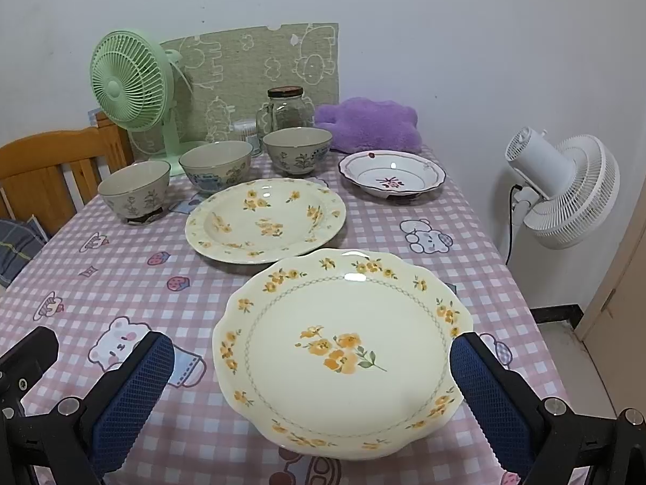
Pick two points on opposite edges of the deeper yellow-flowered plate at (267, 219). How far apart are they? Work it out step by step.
Physical span ≈ 20.4 cm
Edge pixels: (187, 241), (342, 201)
Apparent span = √((342 - 187)² + (241 - 201)²) = 160 px
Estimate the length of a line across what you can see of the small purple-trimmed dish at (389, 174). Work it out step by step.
Physical span ≈ 17.3 cm
Edge pixels: (339, 170), (445, 178)
Apparent span = √((445 - 339)² + (178 - 170)²) = 106 px
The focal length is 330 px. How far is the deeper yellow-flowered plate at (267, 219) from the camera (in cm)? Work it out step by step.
Depth = focal length · physical span / apparent span = 330 · 20.4 / 160 = 42.1 cm
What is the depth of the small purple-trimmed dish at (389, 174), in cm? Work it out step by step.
Depth = focal length · physical span / apparent span = 330 · 17.3 / 106 = 53.9 cm
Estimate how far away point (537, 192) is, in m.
0.613
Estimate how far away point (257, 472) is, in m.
0.190
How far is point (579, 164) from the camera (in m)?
0.530
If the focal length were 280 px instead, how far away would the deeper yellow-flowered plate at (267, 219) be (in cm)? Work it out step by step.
Depth = focal length · physical span / apparent span = 280 · 20.4 / 160 = 35.7 cm
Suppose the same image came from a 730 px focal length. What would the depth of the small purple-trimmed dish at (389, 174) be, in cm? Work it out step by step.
Depth = focal length · physical span / apparent span = 730 · 17.3 / 106 = 119.1 cm
